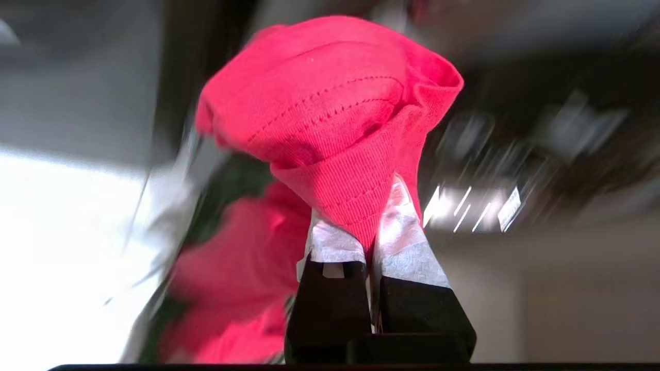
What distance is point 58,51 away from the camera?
366 mm

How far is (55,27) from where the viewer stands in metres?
0.344
